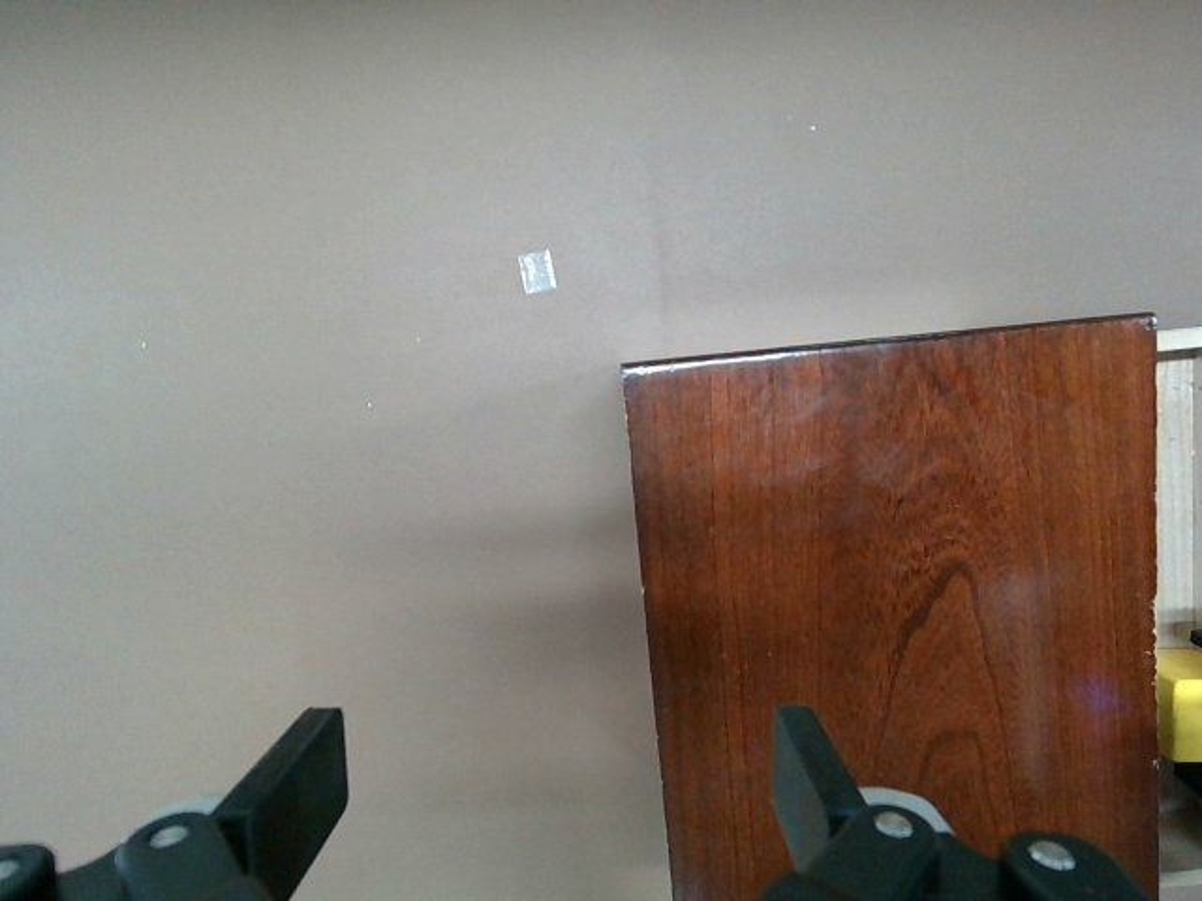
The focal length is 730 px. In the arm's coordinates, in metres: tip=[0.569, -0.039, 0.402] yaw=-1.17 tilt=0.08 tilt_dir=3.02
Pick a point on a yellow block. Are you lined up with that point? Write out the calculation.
Yellow block: pixel (1174, 693)
Going straight down, the gripper lands at: (614, 458)
Gap right in the image: about 0.328 m
Gap up in the image: about -0.117 m
Image right, in the arm's axes = (cos(yaw), sin(yaw)) = (cos(-1.17), sin(-1.17)) = (0.390, -0.921)
Image up, in the arm's axes = (-sin(yaw), cos(yaw)) = (0.921, 0.390)
Move = gap right * image right + gap up * image up = 0.328 * (0.390, -0.921) + (-0.117) * (0.921, 0.390) = (0.020, -0.348) m
New position = tip + move = (0.569, -0.039) + (0.020, -0.348) = (0.589, -0.387) m
Length of the move = sqrt(0.020^2 + (-0.348)^2) = 0.349 m
Lined up (within 0.02 m)? 0.349 >= 0.02, so no
